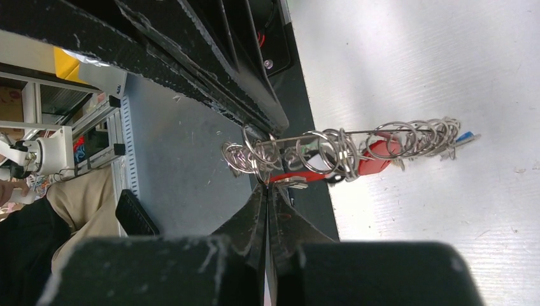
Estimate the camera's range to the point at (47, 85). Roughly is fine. Approximately 2238 millimeters.
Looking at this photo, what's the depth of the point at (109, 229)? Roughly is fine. The camera is 705 millimeters from the point at (109, 229).
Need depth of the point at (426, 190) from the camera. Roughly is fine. Close to 292 millimeters.
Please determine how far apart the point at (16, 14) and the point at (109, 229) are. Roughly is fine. Just about 748 millimeters.
